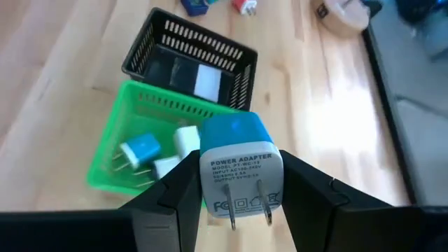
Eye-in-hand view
**Question:** Work out how the tool tip must move in its own frame to touch the blue-and-white power adapter at (238,151). [m]
**Answer:** left 0.00, up 0.02, back 0.02

